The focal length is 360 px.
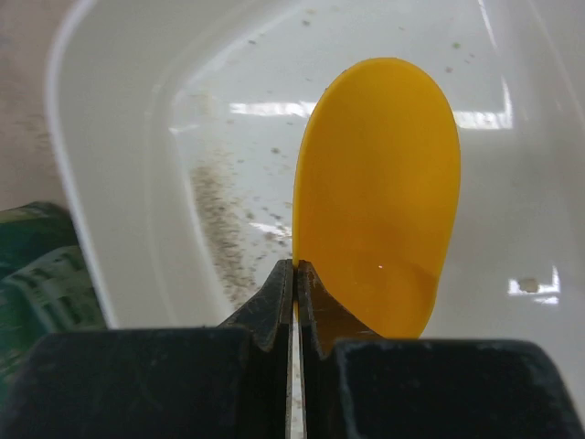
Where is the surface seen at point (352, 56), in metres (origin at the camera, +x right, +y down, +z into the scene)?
(0.031, -0.100, 0.211)

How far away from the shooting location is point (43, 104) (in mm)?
350

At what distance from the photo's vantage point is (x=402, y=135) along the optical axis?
0.140 meters

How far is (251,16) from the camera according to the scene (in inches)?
9.02

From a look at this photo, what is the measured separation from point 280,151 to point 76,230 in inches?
8.27

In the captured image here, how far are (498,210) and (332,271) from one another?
103 mm

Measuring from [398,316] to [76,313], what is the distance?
0.226m

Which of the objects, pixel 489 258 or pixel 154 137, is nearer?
pixel 489 258

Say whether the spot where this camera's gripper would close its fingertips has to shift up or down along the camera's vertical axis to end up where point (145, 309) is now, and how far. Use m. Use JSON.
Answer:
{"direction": "down", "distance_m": 0.040}

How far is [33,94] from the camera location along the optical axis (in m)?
0.354

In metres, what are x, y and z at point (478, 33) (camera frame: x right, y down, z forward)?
(0.091, -0.097, 0.181)

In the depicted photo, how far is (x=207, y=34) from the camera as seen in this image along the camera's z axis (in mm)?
237

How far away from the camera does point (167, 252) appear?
267 mm

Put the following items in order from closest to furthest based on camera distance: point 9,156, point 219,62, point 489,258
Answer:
point 489,258 → point 219,62 → point 9,156

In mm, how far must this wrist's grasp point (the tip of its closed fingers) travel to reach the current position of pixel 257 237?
118

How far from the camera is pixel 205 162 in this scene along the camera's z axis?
0.892 feet

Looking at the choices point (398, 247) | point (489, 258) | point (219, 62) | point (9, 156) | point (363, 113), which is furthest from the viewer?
point (9, 156)

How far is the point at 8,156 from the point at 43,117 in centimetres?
8.3

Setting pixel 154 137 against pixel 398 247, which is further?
pixel 154 137

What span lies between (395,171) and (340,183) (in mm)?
25

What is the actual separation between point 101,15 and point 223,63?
0.077 m

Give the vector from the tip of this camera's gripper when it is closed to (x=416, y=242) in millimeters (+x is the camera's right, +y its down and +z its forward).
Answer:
(55, -10, 15)

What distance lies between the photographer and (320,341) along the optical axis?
0.229ft

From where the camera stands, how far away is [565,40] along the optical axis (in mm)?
164

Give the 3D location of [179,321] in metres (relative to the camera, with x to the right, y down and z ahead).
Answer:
(-0.088, 0.071, 0.263)

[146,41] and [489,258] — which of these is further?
[146,41]

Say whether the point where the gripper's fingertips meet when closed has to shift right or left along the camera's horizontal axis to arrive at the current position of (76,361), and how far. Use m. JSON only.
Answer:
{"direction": "left", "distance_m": 0.019}
